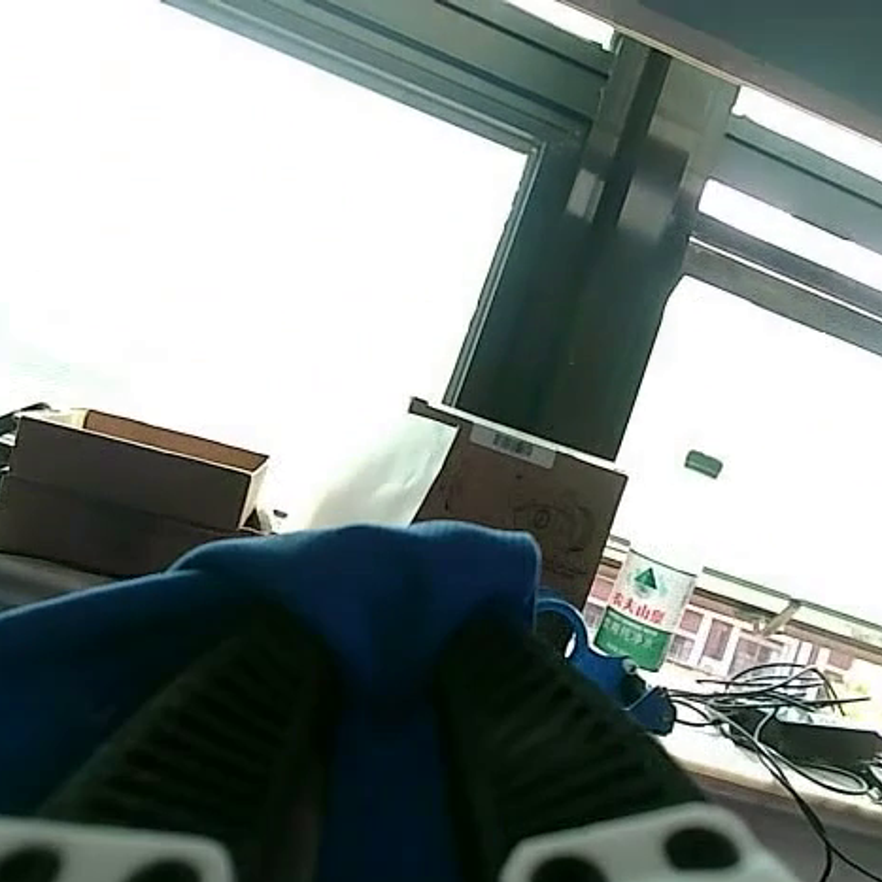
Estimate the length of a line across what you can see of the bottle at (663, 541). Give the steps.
Real size ~ 18.0 cm
Edges: (634, 662), (685, 455)
Size in the image = sqrt((685 - 634)**2 + (662 - 455)**2) = 213 px
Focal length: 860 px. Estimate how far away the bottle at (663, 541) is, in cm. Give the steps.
Distance from the camera = focal length * real size / size in the image = 860 * 18.0 / 213 = 72.7 cm
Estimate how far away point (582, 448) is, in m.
0.821
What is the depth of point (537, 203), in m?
0.816
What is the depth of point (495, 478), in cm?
66.3
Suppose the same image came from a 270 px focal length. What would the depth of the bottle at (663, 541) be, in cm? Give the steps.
Distance from the camera = focal length * real size / size in the image = 270 * 18.0 / 213 = 22.8 cm
